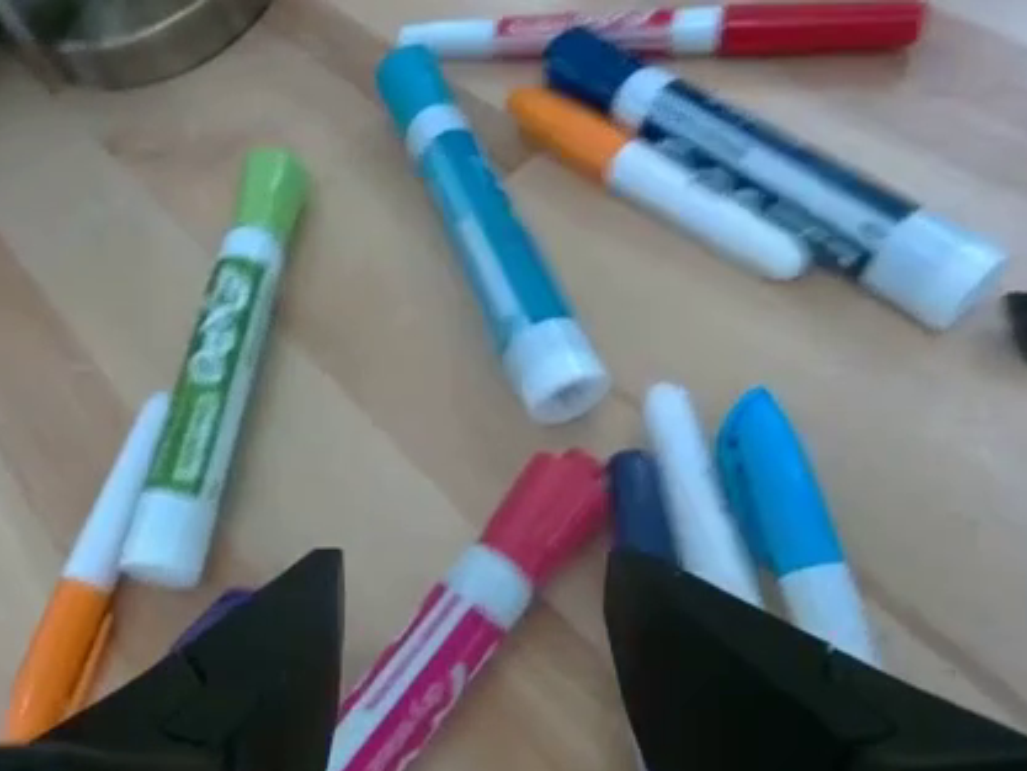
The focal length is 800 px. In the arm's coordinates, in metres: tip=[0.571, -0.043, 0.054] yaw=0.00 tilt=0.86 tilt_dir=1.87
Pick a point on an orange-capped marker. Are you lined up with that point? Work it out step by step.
Orange-capped marker: at (65, 646)
Going straight down, the gripper lands at: (555, 667)
Offset right in the image ≈ -0.107 m
Offset up in the image ≈ 0.009 m
Image right, in the arm's axes = (cos(yaw), sin(yaw)) = (cos(0.00), sin(0.00)) = (1.000, 0.000)
Image up, in the arm's axes = (-sin(yaw), cos(yaw)) = (0.000, 1.000)
Move = offset right × image right + offset up × image up = -0.107 × (1.000, 0.000) + 0.009 × (0.000, 1.000) = (-0.107, 0.009) m
New position = tip + move = (0.571, -0.043) + (-0.107, 0.009) = (0.464, -0.034) m
Distance to move = √((-0.107)² + 0.009²) = 0.107 m
Lined up (within 0.02 m)? 0.107 ≥ 0.02, so no
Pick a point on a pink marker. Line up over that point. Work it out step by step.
Pink marker: at (476, 580)
Going straight down, the gripper lands at: (555, 667)
Offset right in the image ≈ -0.012 m
Offset up in the image ≈ 0.015 m
Image right, in the arm's axes = (cos(yaw), sin(yaw)) = (cos(0.00), sin(0.00)) = (1.000, 0.000)
Image up, in the arm's axes = (-sin(yaw), cos(yaw)) = (0.000, 1.000)
Move = offset right × image right + offset up × image up = -0.012 × (1.000, 0.000) + 0.015 × (0.000, 1.000) = (-0.012, 0.015) m
New position = tip + move = (0.571, -0.043) + (-0.012, 0.015) = (0.559, -0.028) m
Distance to move = √((-0.012)² + 0.015²) = 0.019 m
Lined up already (within 0.02 m)? 0.019 < 0.02, so yes
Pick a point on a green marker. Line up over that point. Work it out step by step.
Green marker: at (220, 370)
Going straight down, the gripper lands at: (555, 667)
Offset right in the image ≈ -0.070 m
Offset up in the image ≈ 0.070 m
Image right, in the arm's axes = (cos(yaw), sin(yaw)) = (cos(0.00), sin(0.00)) = (1.000, 0.000)
Image up, in the arm's axes = (-sin(yaw), cos(yaw)) = (0.000, 1.000)
Move = offset right × image right + offset up × image up = -0.070 × (1.000, 0.000) + 0.070 × (0.000, 1.000) = (-0.070, 0.070) m
New position = tip + move = (0.571, -0.043) + (-0.070, 0.070) = (0.501, 0.027) m
Distance to move = √((-0.070)² + 0.070²) = 0.099 m
Lined up already (within 0.02 m)? 0.099 ≥ 0.02, so no
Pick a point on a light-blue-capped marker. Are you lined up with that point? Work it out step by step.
Light-blue-capped marker: at (779, 503)
Going straight down, the gripper lands at: (555, 667)
Offset right in the image ≈ 0.045 m
Offset up in the image ≈ 0.026 m
Image right, in the arm's axes = (cos(yaw), sin(yaw)) = (cos(0.00), sin(0.00)) = (1.000, 0.000)
Image up, in the arm's axes = (-sin(yaw), cos(yaw)) = (0.000, 1.000)
Move = offset right × image right + offset up × image up = 0.045 × (1.000, 0.000) + 0.026 × (0.000, 1.000) = (0.045, 0.026) m
New position = tip + move = (0.571, -0.043) + (0.045, 0.026) = (0.616, -0.017) m
Distance to move = √(0.045² + 0.026²) = 0.052 m
Lined up (within 0.02 m)? 0.052 ≥ 0.02, so no
